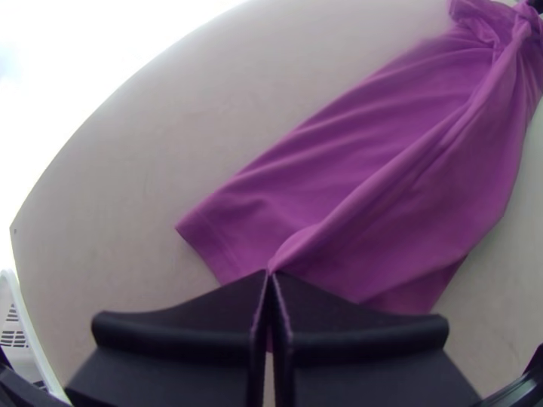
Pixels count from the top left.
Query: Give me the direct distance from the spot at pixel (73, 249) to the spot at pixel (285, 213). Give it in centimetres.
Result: 23.9 cm
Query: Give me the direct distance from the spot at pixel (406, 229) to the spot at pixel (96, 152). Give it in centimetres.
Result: 33.1 cm
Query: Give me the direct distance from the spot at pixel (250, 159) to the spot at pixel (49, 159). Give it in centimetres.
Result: 33.4 cm
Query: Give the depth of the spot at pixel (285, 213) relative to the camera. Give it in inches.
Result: 7.6 in
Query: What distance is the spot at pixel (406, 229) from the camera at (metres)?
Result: 0.165 m
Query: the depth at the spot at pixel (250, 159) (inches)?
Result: 8.7 in
